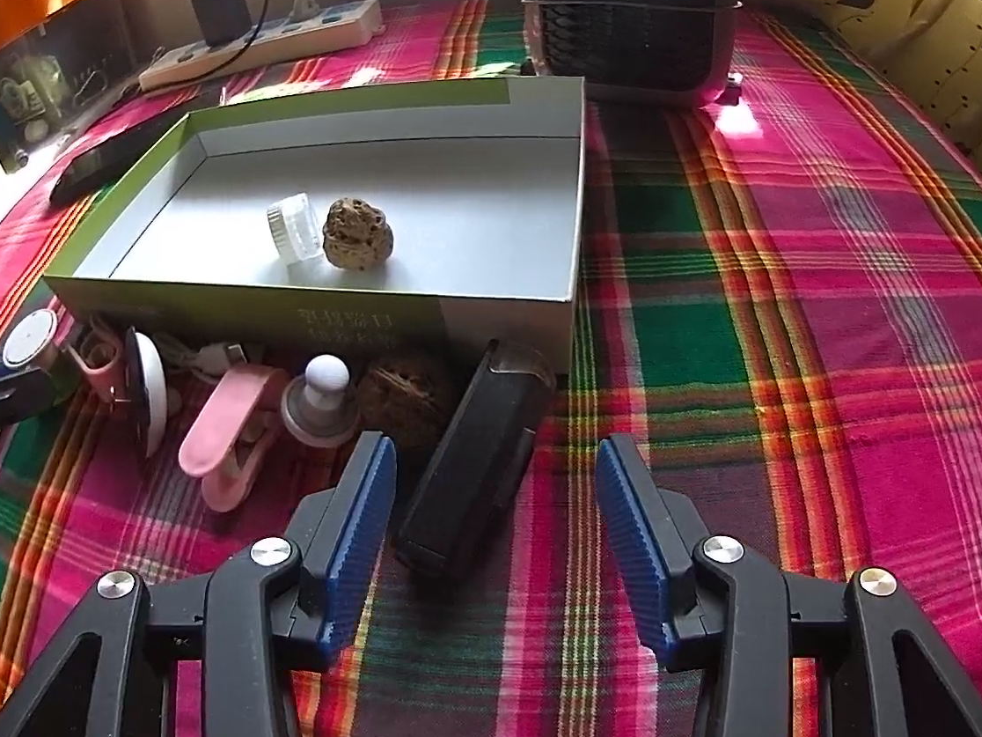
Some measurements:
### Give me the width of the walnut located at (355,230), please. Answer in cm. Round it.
That'd be about 3 cm.

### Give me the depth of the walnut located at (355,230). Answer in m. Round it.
It's roughly 0.20 m from the lens.

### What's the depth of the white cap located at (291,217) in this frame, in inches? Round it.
About 8 in from the camera.

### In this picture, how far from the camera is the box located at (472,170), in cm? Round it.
About 25 cm.

